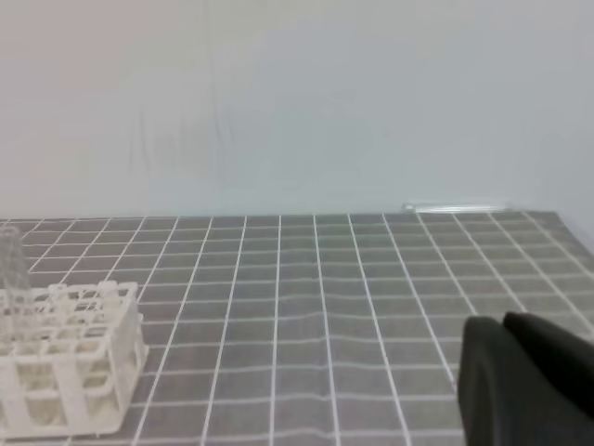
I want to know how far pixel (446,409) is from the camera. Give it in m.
Roughly 0.419 meters from the viewpoint.
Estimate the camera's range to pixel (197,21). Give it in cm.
Looks like 69.5 centimeters.
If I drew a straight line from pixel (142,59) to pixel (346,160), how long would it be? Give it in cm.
Best guess: 29.3 centimeters.
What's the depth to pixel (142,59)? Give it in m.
I'd say 0.716 meters.
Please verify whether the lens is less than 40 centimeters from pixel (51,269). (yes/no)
no
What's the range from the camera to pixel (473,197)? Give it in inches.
The depth is 31.1 inches.
